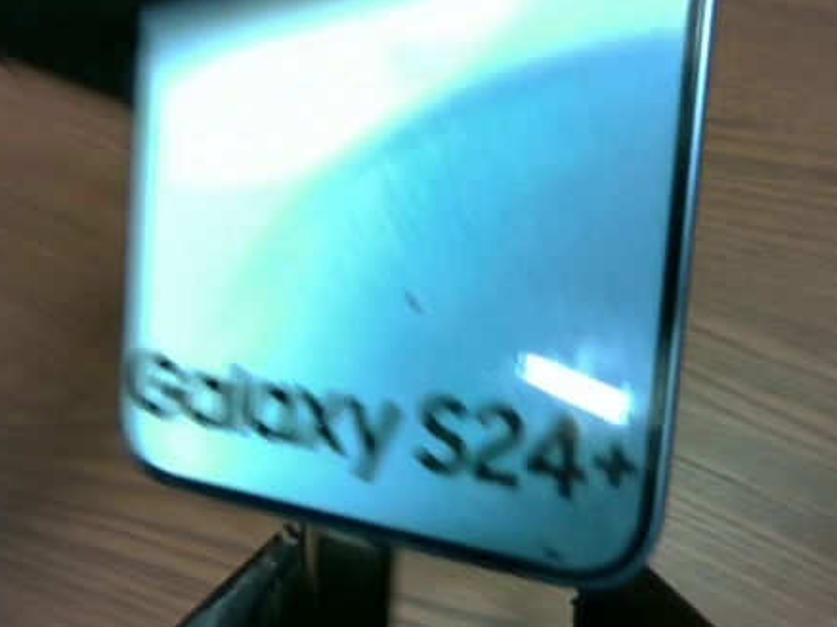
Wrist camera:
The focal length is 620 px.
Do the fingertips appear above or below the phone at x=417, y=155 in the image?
The fingertips appear below the phone at x=417, y=155 in the image.

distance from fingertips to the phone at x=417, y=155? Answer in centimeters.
Distance is 6 centimeters.

